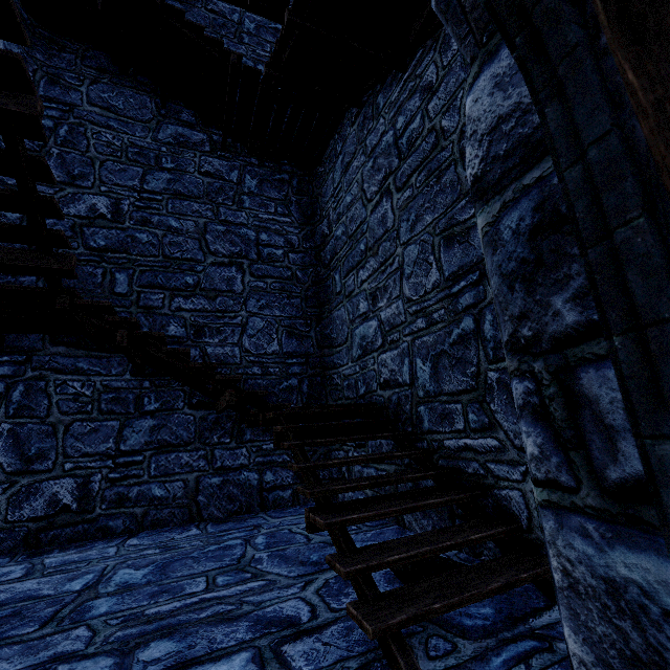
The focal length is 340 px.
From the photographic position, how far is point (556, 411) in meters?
1.10

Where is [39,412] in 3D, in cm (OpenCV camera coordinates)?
(-463, 122, 525)

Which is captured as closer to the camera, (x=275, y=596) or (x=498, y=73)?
(x=498, y=73)

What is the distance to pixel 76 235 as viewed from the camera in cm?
614

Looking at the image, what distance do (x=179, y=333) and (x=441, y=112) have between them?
18.1 feet

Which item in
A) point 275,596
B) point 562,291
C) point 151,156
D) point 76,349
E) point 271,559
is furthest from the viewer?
point 151,156

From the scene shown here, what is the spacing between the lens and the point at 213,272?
6941 millimetres

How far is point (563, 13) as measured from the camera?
69cm

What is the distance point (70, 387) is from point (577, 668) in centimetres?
676

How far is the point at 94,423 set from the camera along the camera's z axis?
5488 millimetres

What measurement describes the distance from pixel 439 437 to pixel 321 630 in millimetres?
2238

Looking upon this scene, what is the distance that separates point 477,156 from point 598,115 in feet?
2.99

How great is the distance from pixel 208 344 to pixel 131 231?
8.78 feet

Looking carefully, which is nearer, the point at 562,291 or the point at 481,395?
the point at 562,291

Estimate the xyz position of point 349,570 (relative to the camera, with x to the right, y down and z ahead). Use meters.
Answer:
(0.10, 1.59, 2.27)

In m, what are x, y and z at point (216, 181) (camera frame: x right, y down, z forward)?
(-2.67, -3.45, 7.54)

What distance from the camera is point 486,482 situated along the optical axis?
330cm

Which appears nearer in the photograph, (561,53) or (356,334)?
(561,53)

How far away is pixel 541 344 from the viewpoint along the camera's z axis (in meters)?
1.16

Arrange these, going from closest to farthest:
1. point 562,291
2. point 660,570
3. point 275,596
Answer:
point 660,570 → point 562,291 → point 275,596

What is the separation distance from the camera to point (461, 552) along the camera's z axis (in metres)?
3.57

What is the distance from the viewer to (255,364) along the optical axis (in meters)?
6.77

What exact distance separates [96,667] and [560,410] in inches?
124
